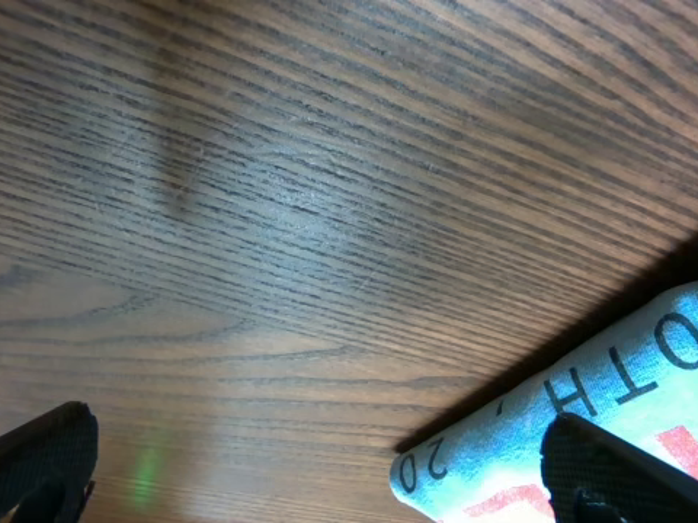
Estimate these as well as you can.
Is the T-shirt at column 671, row 392 or is pixel column 157, row 132 the farther one from the camera? Answer: the T-shirt at column 671, row 392
Is pixel column 21, row 379 or is pixel column 303, row 461 the farther one from the camera? Answer: pixel column 303, row 461
Is pixel column 522, row 352 or is pixel column 407, row 262 the farther one from the camera? Answer: pixel column 522, row 352
Is pixel column 563, row 294 or is pixel column 170, row 103 the farther one from the camera? Answer: pixel column 563, row 294
Distance between the T-shirt at column 671, row 392 and pixel column 563, row 294 please
(in cm) Answer: ~3.5 centimetres
What's the 3D distance pixel column 21, row 379 to pixel column 170, row 103, in cm? Answer: ~12.1 centimetres
